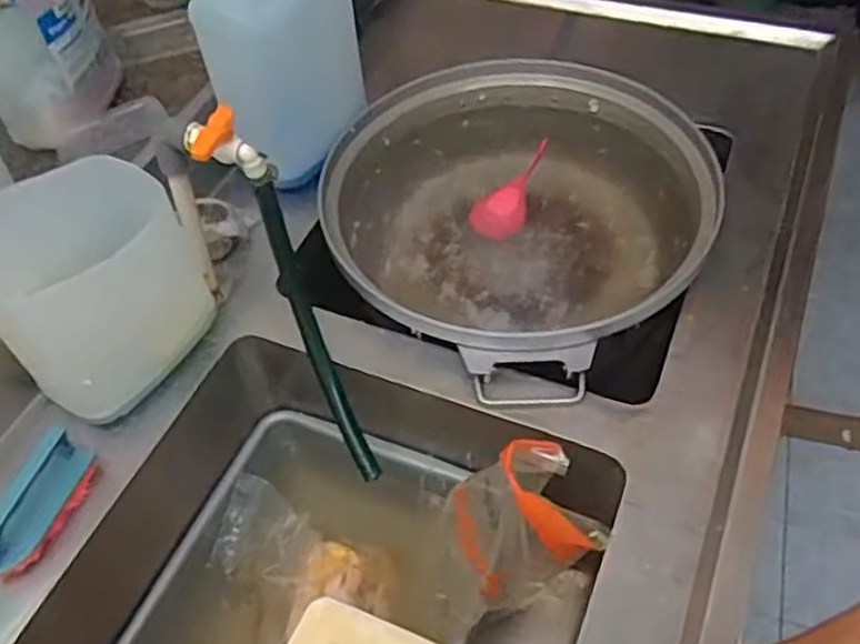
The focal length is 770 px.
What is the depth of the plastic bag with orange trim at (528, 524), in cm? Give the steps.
Edge pixels: (505, 446), (568, 568)
Actual size: about 13.3 cm
Size in pixels = sqrt((568 - 505)^2 + (568 - 446)^2) = 137 px
Distance from the camera = focal length * actual size / size in pixels = 770 * 13.3 / 137 = 74.8 cm
